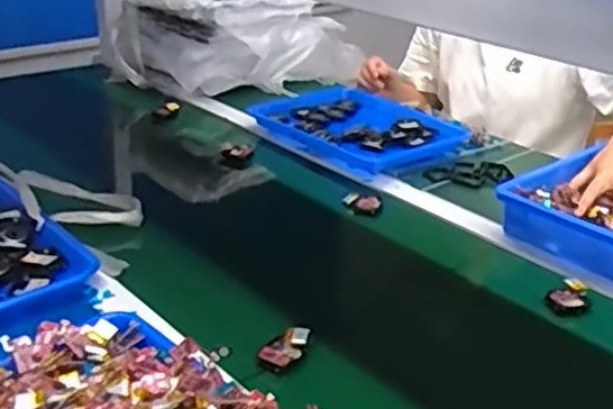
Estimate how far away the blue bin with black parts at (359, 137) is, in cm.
127.0
